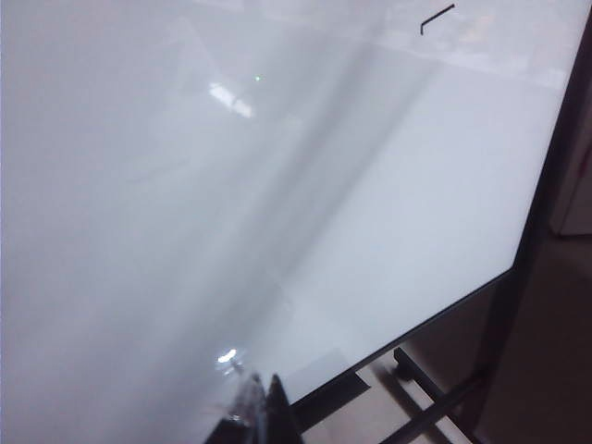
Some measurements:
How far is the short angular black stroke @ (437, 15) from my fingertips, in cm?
33.9 centimetres
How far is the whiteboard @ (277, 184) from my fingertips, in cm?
26.1 centimetres
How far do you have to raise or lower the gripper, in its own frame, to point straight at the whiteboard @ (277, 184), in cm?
down 6.1 centimetres
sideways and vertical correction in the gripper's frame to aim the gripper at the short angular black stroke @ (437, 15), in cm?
right 11.3 centimetres, up 6.1 centimetres
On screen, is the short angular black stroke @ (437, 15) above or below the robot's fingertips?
above
